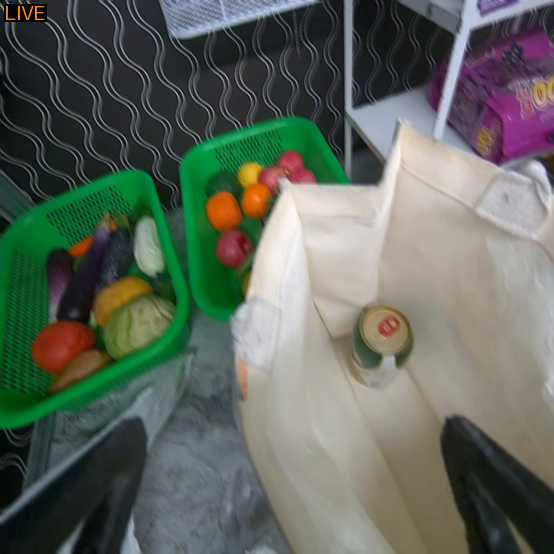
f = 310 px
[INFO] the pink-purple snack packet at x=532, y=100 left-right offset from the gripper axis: 11 inches to the right
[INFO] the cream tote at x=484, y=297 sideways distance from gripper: 6 inches to the right
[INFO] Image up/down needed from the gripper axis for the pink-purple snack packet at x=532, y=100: up
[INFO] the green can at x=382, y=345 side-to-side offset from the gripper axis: 4 inches to the right
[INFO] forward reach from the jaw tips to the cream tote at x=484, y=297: 6 inches
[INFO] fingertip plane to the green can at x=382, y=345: 7 inches
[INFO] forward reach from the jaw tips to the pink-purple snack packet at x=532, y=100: 13 inches
